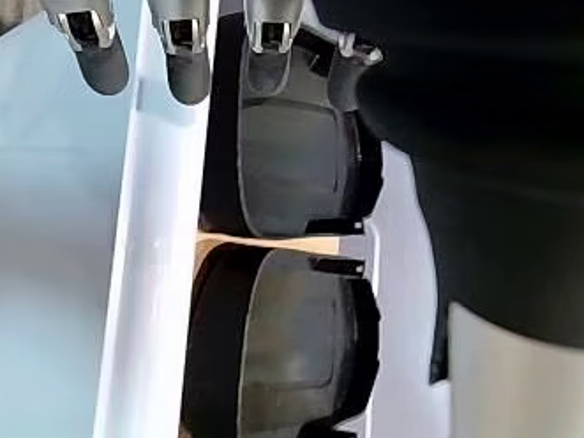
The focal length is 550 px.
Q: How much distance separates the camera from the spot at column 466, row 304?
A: 8.3 cm
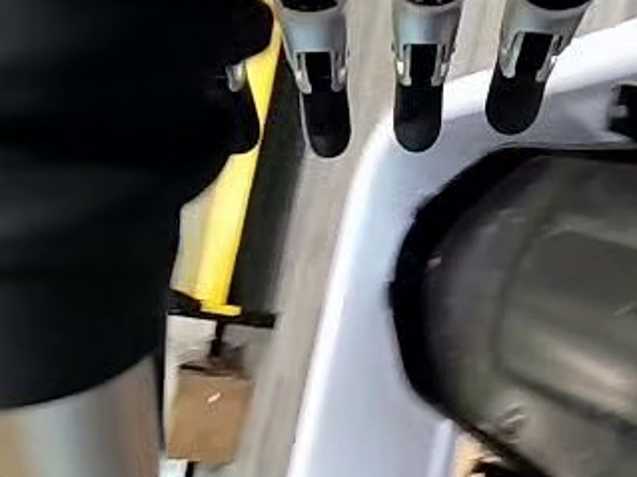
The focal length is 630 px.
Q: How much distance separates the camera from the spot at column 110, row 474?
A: 7.9 cm
